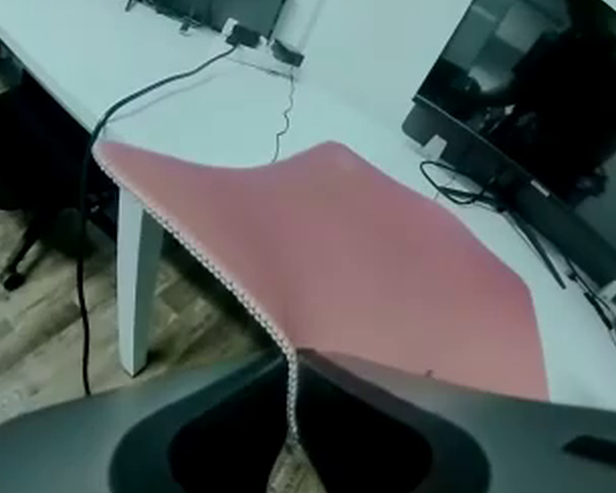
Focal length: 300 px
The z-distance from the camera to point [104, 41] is 0.394 metres.
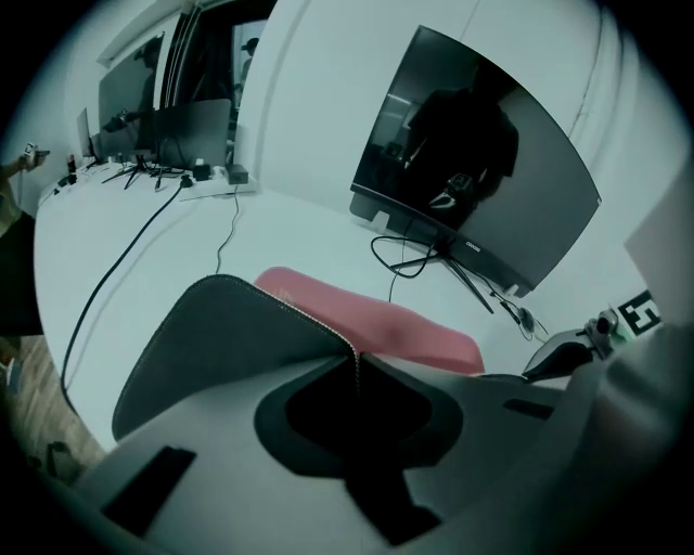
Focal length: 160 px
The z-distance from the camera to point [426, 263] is 0.417 metres.
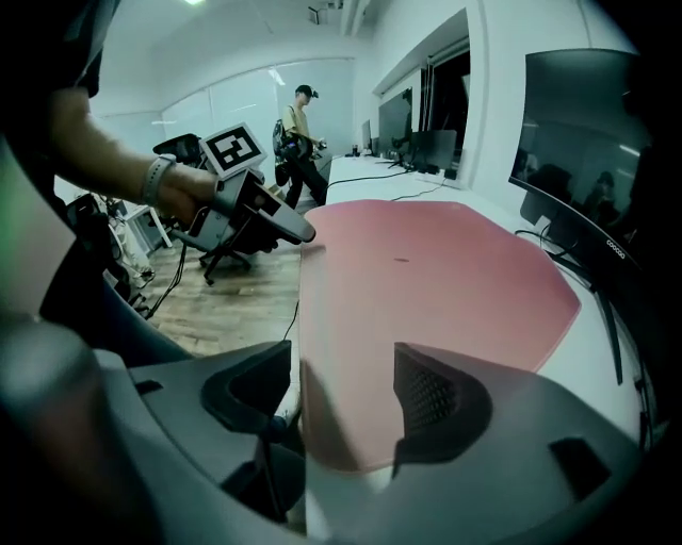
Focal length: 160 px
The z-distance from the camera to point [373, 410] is 0.087 metres.
